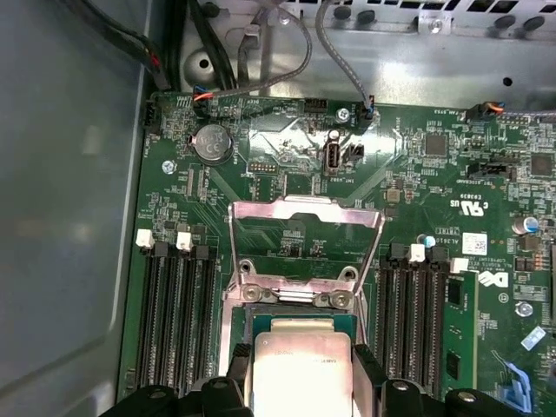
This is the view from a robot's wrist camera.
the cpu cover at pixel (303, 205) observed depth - 13.3 centimeters.
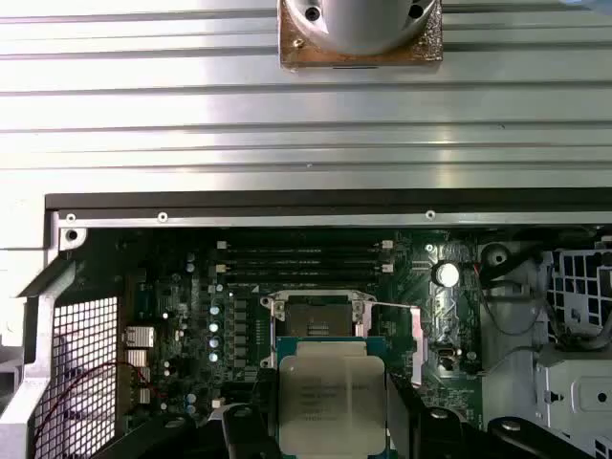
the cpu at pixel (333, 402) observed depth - 14.6 centimeters.
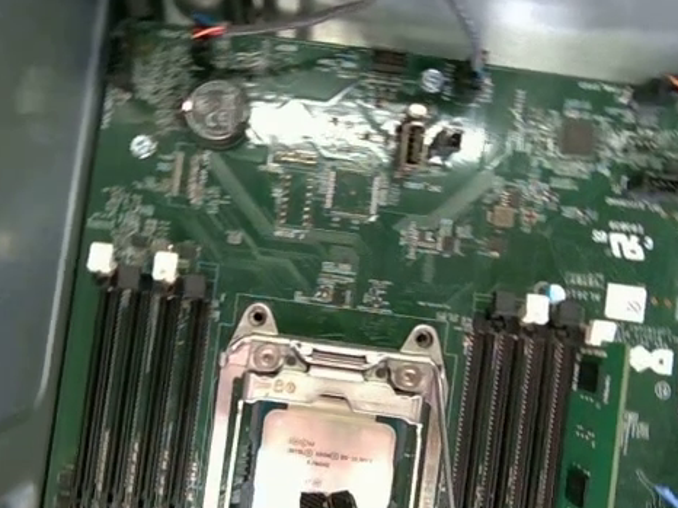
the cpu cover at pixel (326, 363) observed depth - 18.6 centimeters.
